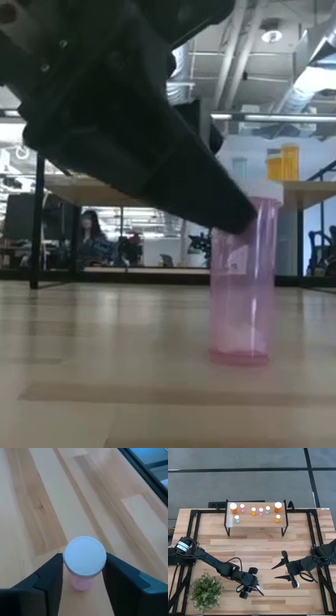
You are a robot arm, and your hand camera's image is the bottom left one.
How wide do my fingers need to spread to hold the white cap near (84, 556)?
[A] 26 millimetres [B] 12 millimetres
[A]
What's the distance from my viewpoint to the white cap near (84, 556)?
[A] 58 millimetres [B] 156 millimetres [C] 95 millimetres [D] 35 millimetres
[C]
